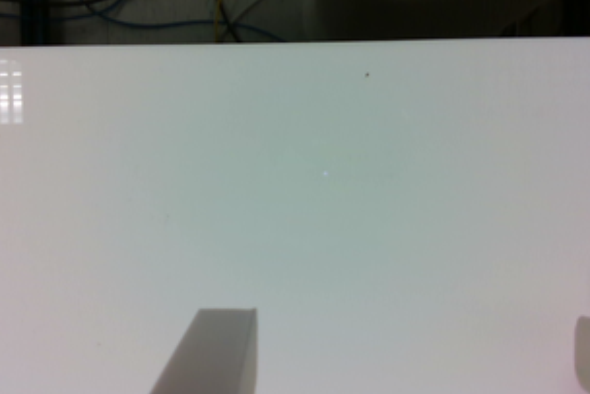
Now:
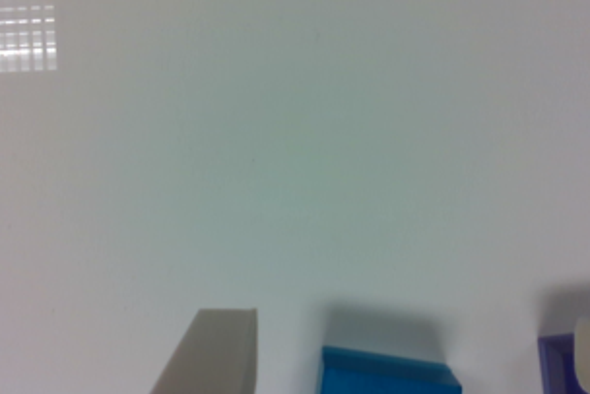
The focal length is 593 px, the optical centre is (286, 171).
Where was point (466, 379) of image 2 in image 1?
out of view
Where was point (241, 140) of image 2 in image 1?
[89, 323]
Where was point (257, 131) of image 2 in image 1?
[105, 313]
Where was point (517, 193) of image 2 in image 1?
[369, 378]
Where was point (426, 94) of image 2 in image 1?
[277, 277]
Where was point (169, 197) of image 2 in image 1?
[15, 381]
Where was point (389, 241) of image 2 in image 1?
out of view
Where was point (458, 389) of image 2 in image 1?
out of view
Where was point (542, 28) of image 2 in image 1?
[391, 213]
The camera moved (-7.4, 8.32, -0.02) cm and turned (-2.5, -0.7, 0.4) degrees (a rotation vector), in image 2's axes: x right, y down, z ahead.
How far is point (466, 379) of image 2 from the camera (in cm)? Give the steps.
Same point in image 1: out of view, so can't triangulate
Depth ≈ 32.3 cm
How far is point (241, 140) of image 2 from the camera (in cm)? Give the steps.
Same point in image 1: (89, 323)
Lens distortion: small
Corrected for the turn = (89, 323) rotated by (2.5, 0.7, -0.4) degrees = (100, 296)
Shift in y = 296 − 140 = 156 px
Pixels from centre = 296 − 171 = 125 px
Depth = (focal length × move down − pixels from centre × move ahead) ÷ shift = (593 × 8.32 − 125 × (-0.02)) ÷ 156 = (4933.76 − (-2.5)) ÷ 156 = 4936.26 ÷ 156 = 31.6 cm
